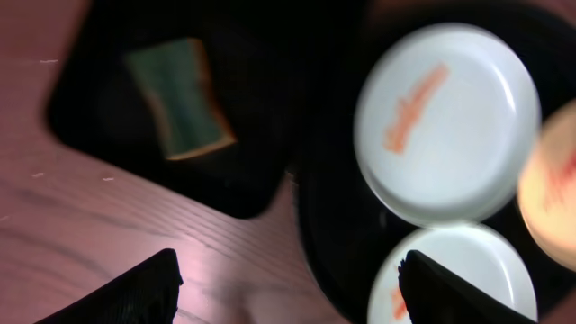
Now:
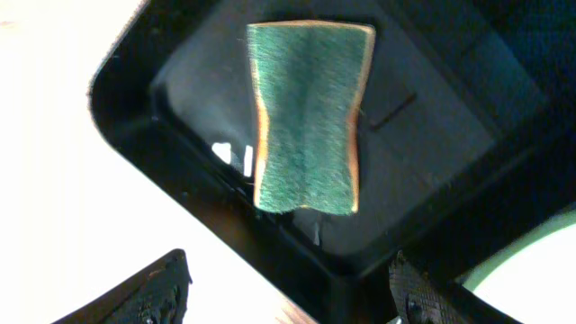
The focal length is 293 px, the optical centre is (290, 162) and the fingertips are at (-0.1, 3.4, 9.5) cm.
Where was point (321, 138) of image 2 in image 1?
[189, 103]
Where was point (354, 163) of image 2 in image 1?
[214, 111]
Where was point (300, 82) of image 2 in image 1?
[165, 77]
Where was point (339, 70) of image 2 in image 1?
[183, 64]
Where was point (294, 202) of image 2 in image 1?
[191, 148]
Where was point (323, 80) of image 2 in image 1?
[177, 72]
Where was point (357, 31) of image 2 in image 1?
[183, 42]
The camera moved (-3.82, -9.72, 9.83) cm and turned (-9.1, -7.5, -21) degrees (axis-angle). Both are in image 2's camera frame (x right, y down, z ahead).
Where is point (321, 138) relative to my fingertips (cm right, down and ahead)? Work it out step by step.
Same point in image 1: (189, 103)
Lens distortion: small
Without the rotation = (189, 103) rotated by (9.1, 7.5, 21) degrees = (262, 29)
Shift in y = 29 − 138 = -109 px
Pixels from centre = 29 − 162 = -133 px
Depth = (focal length × move down − pixels from centre × move ahead) ÷ shift = (293 × (-9.72) − (-133) × 9.83) ÷ (-109) = (-2847.96 − (-1307.39)) ÷ (-109) = -1540.57 ÷ (-109) = 14.1 cm
Right of the camera = (x − centre x) × depth ÷ focal length = (321 − 290) × 14.1 ÷ 293 = 1.5 cm
Down from the camera = (y − centre y) × depth ÷ focal length = (138 − 162) × 14.1 ÷ 293 = -1.2 cm
From the fingertips = (right, down, depth) − fingertips = (1.5, -1.2, 14.1) − (-0.1, 3.4, 9.5) = (1.6, -4.6, 4.6) cm
Between the fingers? no
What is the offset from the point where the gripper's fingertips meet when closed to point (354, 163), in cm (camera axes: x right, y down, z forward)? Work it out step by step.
Same point in image 1: (214, 111)
Lens distortion: small
Without the rotation = (214, 111) rotated by (9.1, 7.5, 21) degrees = (283, 46)
Shift in y = 46 − 163 = -117 px
Pixels from centre = 46 − 162 = -116 px
Depth = (focal length × move down − pixels from centre × move ahead) ÷ shift = (293 × (-9.72) − (-116) × 9.83) ÷ (-117) = (-2847.96 − (-1140.28)) ÷ (-117) = -1707.68 ÷ (-117) = 14.6 cm
Right of the camera = (x − centre x) × depth ÷ focal length = (354 − 290) × 14.6 ÷ 293 = 3.2 cm
Down from the camera = (y − centre y) × depth ÷ focal length = (163 − 162) × 14.6 ÷ 293 = 0.0 cm
From the fingertips = (right, down, depth) − fingertips = (3.2, 0.0, 14.6) − (-0.1, 3.4, 9.5) = (3.3, -3.4, 5.1) cm
Between the fingers? no
